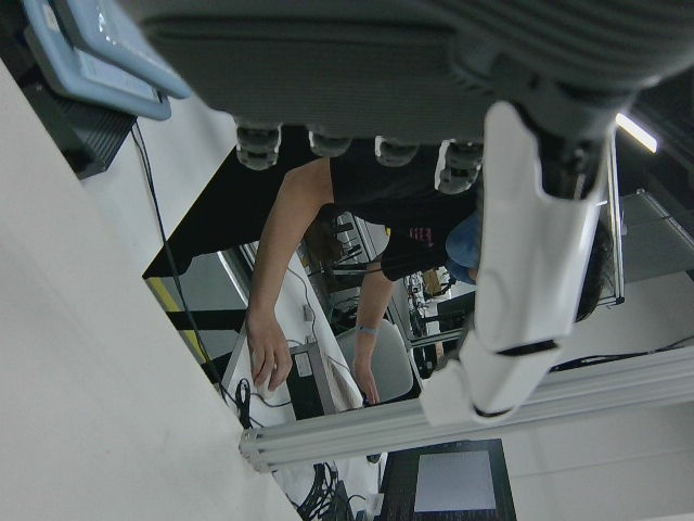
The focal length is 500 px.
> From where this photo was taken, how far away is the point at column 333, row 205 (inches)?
Roughly 39.5in
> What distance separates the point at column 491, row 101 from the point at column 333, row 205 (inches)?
Roughly 36.1in
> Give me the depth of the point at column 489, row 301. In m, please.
Roughly 0.121m
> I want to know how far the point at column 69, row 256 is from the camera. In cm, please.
Roughly 50.8cm
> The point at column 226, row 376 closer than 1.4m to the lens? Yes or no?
Yes
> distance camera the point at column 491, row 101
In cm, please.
Roughly 9.0cm
